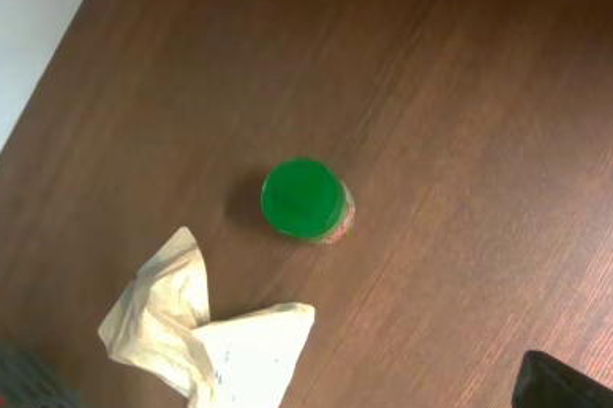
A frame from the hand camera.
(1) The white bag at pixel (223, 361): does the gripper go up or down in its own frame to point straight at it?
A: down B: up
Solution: A
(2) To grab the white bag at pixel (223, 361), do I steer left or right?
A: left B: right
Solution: A
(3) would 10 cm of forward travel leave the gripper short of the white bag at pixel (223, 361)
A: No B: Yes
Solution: B
